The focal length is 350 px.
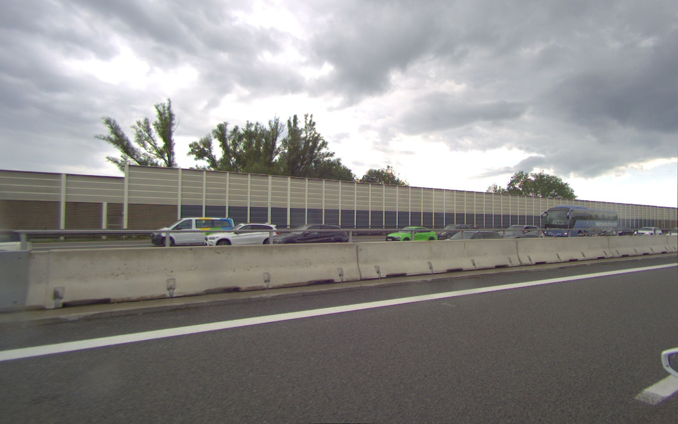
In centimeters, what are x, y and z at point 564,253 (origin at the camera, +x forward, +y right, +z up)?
(1234, 792, -131)

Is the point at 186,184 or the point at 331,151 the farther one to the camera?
the point at 331,151

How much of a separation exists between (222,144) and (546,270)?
193ft

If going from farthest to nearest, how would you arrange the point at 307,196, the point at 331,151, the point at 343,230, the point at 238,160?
the point at 331,151 → the point at 238,160 → the point at 307,196 → the point at 343,230

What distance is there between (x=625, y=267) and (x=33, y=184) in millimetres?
34709

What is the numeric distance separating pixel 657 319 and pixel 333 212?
3321 centimetres

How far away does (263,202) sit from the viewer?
33.9 meters

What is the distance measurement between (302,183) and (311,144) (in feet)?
70.6

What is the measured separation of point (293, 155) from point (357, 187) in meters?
20.0

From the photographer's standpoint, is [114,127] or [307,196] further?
[114,127]

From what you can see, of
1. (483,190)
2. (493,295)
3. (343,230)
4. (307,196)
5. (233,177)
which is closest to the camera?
(493,295)

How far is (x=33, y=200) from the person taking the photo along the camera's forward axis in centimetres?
2531

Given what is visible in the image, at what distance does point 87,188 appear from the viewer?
26967 millimetres

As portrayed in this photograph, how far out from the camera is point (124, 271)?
18.5 ft

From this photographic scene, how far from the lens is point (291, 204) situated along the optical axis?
35347 millimetres

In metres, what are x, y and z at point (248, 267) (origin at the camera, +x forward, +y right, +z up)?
(6.70, -1.80, -0.97)

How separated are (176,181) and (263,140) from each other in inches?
820

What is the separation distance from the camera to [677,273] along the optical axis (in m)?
9.60

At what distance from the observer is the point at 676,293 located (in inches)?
278

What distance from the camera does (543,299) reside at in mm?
6368

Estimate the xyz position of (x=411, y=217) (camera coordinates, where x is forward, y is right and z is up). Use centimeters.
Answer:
(4359, 874, -40)

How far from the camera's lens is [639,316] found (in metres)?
5.34

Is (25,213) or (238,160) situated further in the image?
(238,160)
